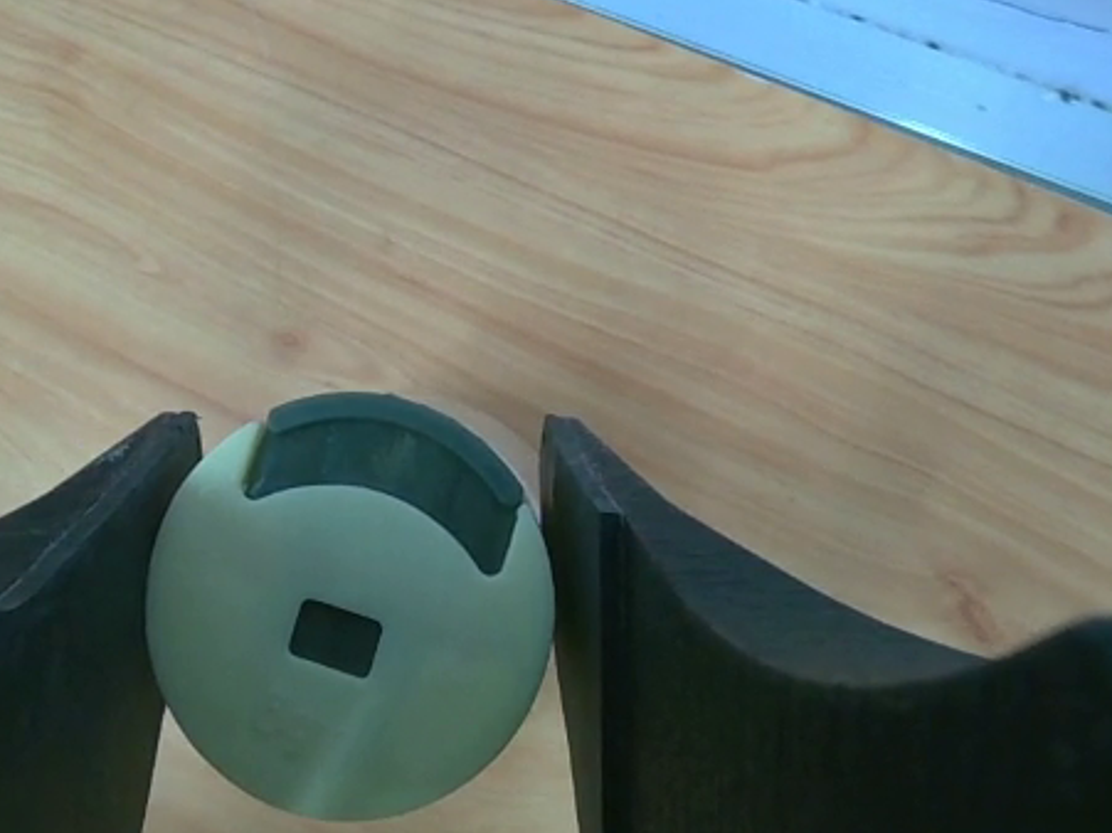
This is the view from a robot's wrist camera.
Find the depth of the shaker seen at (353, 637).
0.111 metres

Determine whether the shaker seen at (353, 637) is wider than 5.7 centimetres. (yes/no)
No

